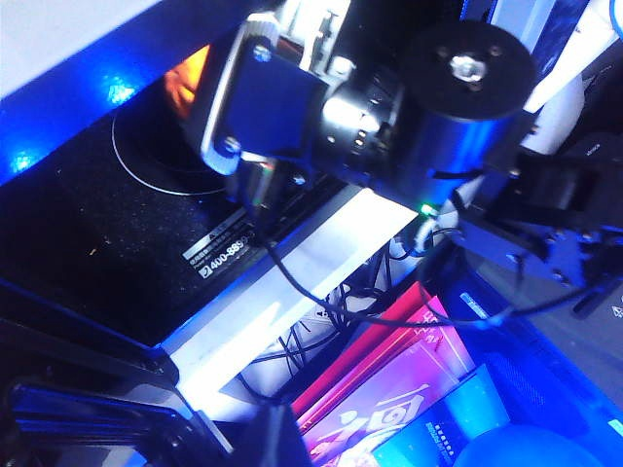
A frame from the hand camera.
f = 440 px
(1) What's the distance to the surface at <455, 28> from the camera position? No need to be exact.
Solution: From the lens, the surface at <455, 28> is about 8 in away.
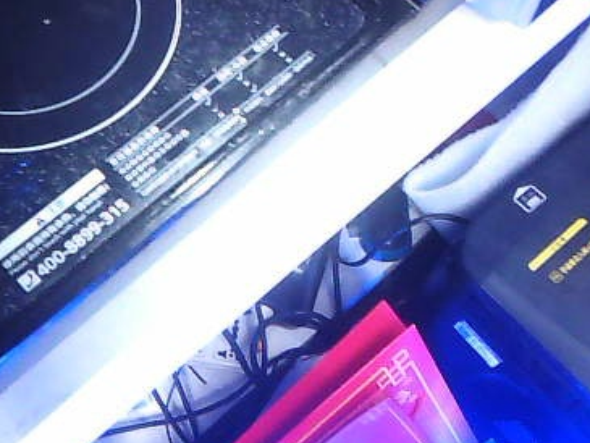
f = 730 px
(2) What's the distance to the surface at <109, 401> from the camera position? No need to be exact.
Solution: From the lens, the surface at <109, 401> is about 14 in away.
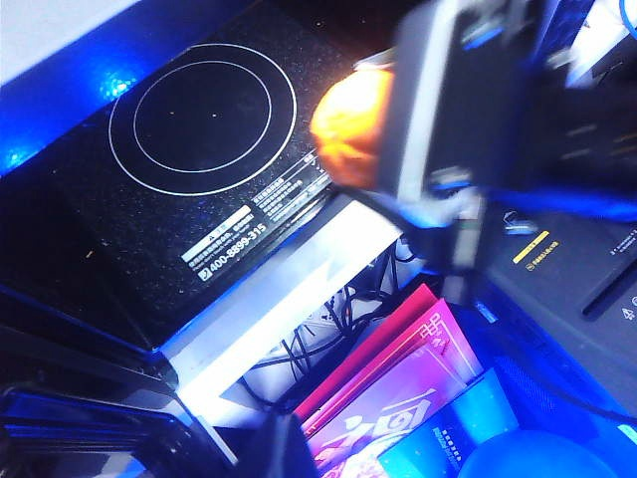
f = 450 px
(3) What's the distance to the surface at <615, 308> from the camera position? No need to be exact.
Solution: From the lens, the surface at <615, 308> is about 23 in away.
